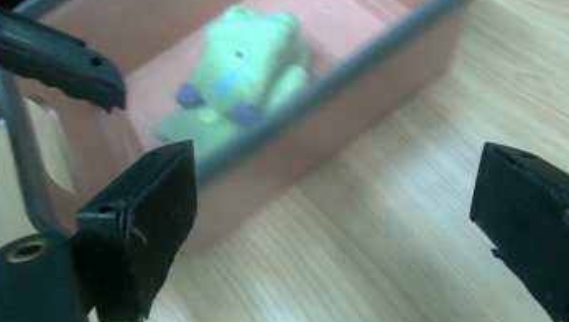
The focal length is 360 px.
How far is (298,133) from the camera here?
184 millimetres

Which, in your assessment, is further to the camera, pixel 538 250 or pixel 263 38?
pixel 263 38

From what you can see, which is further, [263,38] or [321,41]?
[321,41]

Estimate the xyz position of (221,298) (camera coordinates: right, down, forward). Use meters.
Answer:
(-0.037, 0.081, 0.217)

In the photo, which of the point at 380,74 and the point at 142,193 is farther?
the point at 380,74

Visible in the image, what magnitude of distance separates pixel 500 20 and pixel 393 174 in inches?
5.72

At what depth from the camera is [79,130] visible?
0.252 metres

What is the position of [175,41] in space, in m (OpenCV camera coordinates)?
(-0.095, -0.104, 0.310)

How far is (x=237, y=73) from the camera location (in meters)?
0.224

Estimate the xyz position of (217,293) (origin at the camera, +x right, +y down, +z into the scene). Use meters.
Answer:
(-0.039, 0.079, 0.218)

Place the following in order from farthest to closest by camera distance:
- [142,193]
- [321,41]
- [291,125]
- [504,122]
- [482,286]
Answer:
1. [321,41]
2. [504,122]
3. [482,286]
4. [291,125]
5. [142,193]

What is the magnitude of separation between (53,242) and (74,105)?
0.240 m

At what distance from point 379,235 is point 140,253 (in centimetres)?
16.5

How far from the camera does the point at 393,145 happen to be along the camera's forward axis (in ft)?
0.753

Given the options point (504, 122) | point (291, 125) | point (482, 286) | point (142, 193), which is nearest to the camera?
point (142, 193)

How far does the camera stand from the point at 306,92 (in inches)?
6.18

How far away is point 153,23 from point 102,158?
4.60 inches

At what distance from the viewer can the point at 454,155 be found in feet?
0.713

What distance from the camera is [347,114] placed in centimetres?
20.2

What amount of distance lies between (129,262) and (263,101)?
159mm

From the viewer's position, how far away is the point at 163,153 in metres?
0.085

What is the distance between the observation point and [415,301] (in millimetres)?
190
